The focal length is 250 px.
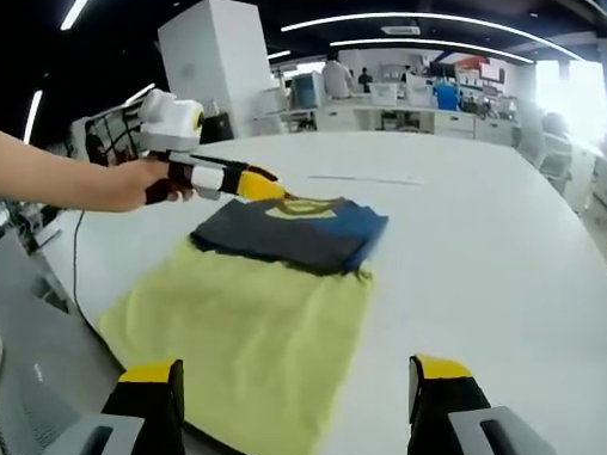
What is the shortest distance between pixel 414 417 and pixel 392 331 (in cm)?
17.7

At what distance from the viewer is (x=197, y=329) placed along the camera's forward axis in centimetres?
27.0

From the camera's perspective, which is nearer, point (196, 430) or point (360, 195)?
point (196, 430)

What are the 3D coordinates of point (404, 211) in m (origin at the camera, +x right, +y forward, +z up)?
(0.184, 0.436, 0.031)

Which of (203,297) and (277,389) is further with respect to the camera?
(203,297)

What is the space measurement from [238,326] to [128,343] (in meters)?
0.165

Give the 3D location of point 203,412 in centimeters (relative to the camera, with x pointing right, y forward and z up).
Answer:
(-9.4, 17.8, -17.3)

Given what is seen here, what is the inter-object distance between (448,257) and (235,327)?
0.299m

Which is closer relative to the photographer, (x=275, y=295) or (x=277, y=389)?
(x=277, y=389)

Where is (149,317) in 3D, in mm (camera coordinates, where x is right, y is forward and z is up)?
(-217, 293, -122)

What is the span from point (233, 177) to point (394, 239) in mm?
259

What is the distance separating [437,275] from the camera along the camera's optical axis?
29.2 cm

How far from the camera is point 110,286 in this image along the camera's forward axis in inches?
14.65

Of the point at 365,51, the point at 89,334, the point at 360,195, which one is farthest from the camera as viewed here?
the point at 365,51

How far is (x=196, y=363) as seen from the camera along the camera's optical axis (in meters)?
0.228

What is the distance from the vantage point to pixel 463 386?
0.068 metres

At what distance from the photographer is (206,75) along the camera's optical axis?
2573 millimetres

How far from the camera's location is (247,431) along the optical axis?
0.161m

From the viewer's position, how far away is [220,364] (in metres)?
0.226

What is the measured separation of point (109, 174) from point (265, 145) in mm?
921

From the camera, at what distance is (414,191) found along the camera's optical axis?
501 millimetres

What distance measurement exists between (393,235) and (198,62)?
3.320m

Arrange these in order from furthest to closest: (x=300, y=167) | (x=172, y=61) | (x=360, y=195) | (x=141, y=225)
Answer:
(x=172, y=61) → (x=300, y=167) → (x=141, y=225) → (x=360, y=195)
